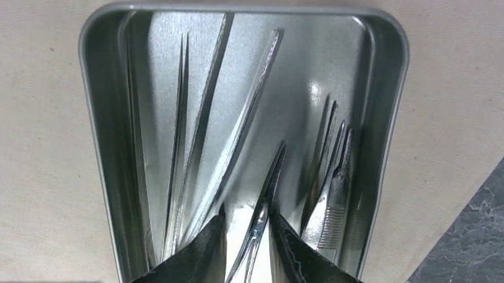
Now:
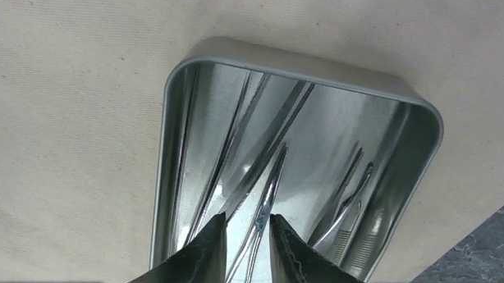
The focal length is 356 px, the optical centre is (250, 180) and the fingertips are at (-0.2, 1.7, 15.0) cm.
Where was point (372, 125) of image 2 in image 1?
[339, 73]
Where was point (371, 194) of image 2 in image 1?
[356, 160]
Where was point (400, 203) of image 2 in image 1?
[381, 163]
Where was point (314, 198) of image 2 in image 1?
[295, 172]
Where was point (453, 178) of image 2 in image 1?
[447, 120]
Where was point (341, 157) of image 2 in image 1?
[314, 116]
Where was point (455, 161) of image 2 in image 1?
[443, 99]
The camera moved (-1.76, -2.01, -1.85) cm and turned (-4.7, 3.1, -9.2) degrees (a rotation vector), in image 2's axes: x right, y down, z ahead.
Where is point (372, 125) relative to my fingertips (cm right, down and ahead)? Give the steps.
In image 1: (339, 73)
Lens distortion: small
Corrected for the turn = (339, 73) rotated by (4.7, -3.1, 9.2) degrees = (339, 57)
Parallax in y = 57 - 125 = -68 px
Pixels from centre = 57 - 180 = -123 px
Depth = (focal length × move down - pixels from centre × move ahead) / parallax = (356 × (-2.01) - (-123) × (-1.85)) / (-68) = (-715.56 - 227.55) / (-68) = -943.11 / (-68) = 13.9 cm
Right of the camera = (x - centre x) × depth / focal length = (372 - 250) × 13.9 / 356 = 4.8 cm
Down from the camera = (y - centre y) × depth / focal length = (125 - 180) × 13.9 / 356 = -2.1 cm
Offset = (right, down, depth) - fingertips = (4.8, -2.1, 13.9) - (-0.2, 1.7, 15.0) = (5.0, -3.8, -1.1) cm
Would closing now pinch that exact spot? no
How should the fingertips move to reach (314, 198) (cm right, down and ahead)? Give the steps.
In image 1: (295, 172)
Lens distortion: small
Corrected for the turn = (295, 172) rotated by (4.7, -3.1, 9.2) degrees = (279, 149)
Parallax in y = 149 - 198 = -49 px
Pixels from centre = 149 - 180 = -31 px
Depth = (focal length × move down - pixels from centre × move ahead) / parallax = (356 × (-2.01) - (-31) × (-1.85)) / (-49) = (-715.56 - 57.35) / (-49) = -772.91 / (-49) = 15.8 cm
Right of the camera = (x - centre x) × depth / focal length = (314 - 250) × 15.8 / 356 = 2.8 cm
Down from the camera = (y - centre y) × depth / focal length = (198 - 180) × 15.8 / 356 = 0.8 cm
Offset = (right, down, depth) - fingertips = (2.8, 0.8, 15.8) - (-0.2, 1.7, 15.0) = (3.0, -0.9, 0.8) cm
Would closing now pinch that exact spot? maybe
